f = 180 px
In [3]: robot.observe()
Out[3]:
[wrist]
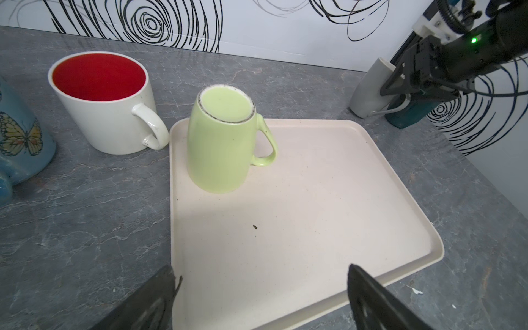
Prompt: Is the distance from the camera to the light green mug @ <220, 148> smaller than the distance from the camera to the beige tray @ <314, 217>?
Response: yep

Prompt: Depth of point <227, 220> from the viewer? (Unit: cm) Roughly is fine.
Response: I'd say 23 centimeters.

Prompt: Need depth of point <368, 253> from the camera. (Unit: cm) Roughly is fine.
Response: I'd say 25 centimeters.

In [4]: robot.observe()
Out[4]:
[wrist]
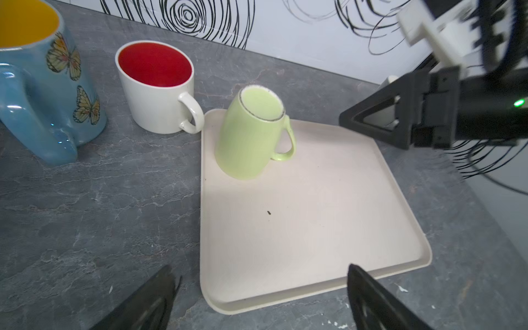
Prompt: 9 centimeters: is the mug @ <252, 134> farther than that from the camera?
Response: yep

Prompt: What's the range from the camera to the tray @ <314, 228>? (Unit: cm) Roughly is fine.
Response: The camera is 28 centimeters from the tray @ <314, 228>.

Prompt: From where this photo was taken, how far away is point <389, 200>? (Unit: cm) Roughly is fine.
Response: It's 36 centimeters away.

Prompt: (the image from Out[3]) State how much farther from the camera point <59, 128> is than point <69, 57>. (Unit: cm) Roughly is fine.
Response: It's 4 centimeters farther away.

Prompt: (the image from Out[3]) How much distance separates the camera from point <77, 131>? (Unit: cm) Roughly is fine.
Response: Its depth is about 24 centimeters.

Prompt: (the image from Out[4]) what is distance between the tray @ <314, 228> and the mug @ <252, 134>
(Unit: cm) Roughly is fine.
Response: About 16 centimeters.

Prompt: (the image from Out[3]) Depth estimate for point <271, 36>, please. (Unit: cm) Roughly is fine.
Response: Somewhere near 48 centimeters.

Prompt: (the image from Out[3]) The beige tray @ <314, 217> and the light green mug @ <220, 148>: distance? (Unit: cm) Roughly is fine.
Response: About 16 centimeters.

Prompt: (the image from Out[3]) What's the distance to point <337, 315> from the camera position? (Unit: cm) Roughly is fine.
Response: Depth: 21 centimeters.

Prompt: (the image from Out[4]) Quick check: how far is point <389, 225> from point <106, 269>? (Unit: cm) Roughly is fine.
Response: Just about 41 centimeters.

